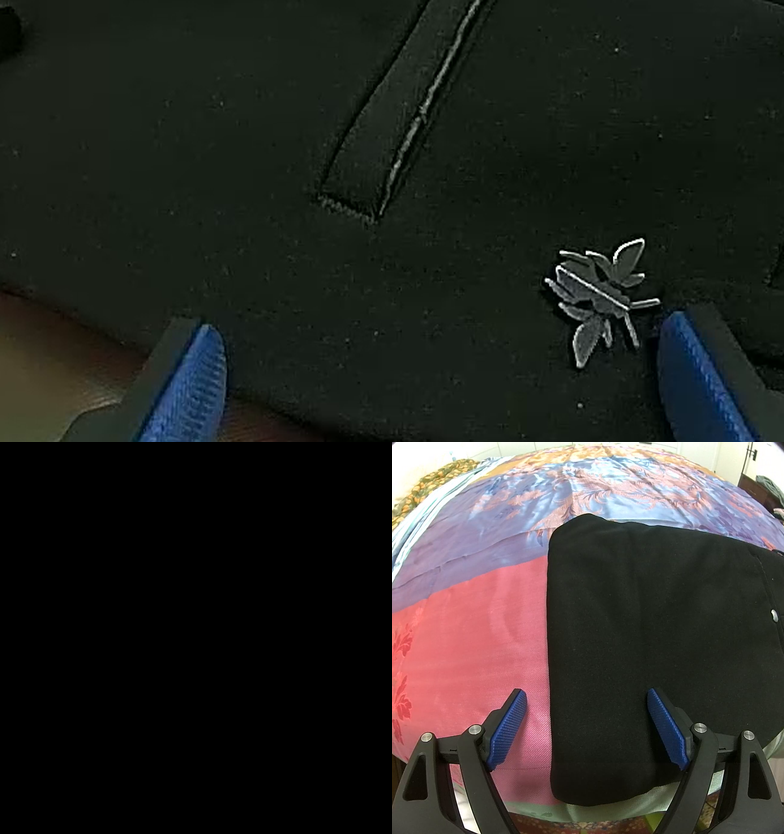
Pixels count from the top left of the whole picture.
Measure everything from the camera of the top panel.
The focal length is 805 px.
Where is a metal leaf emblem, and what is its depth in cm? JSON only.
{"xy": [606, 281], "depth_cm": 11.8}
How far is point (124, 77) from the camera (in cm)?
16.5
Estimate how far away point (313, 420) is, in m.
0.120
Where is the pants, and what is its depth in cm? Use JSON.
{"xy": [489, 33], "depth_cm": 13.9}
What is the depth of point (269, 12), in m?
0.160
